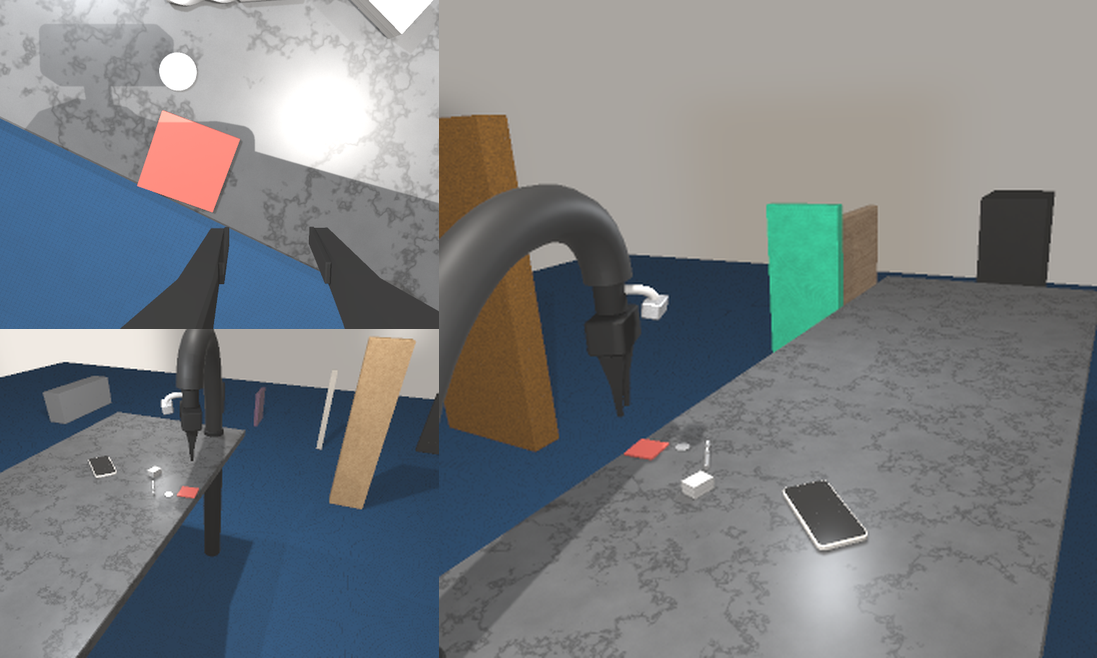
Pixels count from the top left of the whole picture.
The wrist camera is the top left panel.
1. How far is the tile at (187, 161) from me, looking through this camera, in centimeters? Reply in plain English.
Looking through the camera, the tile at (187, 161) is about 25.4 cm away.
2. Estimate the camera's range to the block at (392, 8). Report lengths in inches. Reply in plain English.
In camera coordinates, the block at (392, 8) has a depth of 8.4 in.
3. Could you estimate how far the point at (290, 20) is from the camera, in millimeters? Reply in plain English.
The z-distance from the camera to the point at (290, 20) is 236 mm.
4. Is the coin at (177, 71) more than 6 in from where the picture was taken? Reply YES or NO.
YES
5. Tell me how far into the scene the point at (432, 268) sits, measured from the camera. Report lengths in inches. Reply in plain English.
Looking through the camera, the point at (432, 268) is about 10.4 in away.
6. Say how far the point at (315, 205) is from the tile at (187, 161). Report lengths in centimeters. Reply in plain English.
The vector from the point at (315, 205) to the tile at (187, 161) has a length of 9.7 cm.
